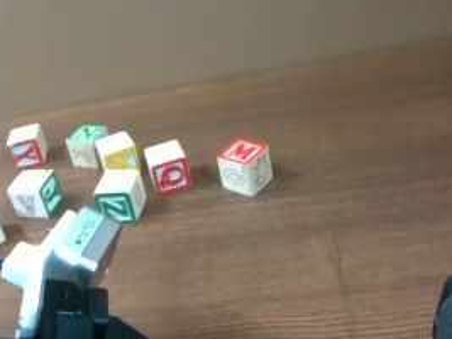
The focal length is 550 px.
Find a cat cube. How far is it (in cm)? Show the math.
Position in the image: (246, 170)
Edges: (239, 139), (250, 195)
Span in pixels = sqrt((250 - 239)^2 + (195 - 139)^2) = 57 px
Physical span ≈ 4.6 cm
Distance = focal length * physical span / span in pixels = 550 * 4.6 / 57 = 44.4 cm
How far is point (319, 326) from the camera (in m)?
0.31
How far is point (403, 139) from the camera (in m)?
0.45
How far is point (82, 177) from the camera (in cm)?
50.8
